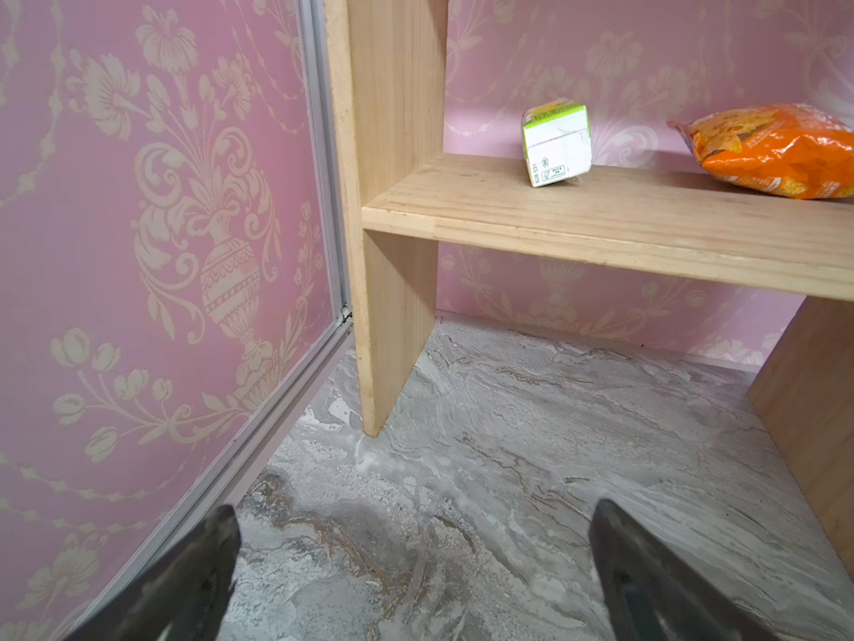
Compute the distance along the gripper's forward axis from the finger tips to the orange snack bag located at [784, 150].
Close to 20.1 cm.
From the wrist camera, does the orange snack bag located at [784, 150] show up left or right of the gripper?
Right, as far as I can tell.
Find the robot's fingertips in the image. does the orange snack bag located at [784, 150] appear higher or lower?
The orange snack bag located at [784, 150] is higher in the image.
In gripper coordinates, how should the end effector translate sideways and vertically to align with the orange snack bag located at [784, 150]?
You'd move 24.9 cm to the right and 7.2 cm up.
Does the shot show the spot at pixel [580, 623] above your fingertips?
No.
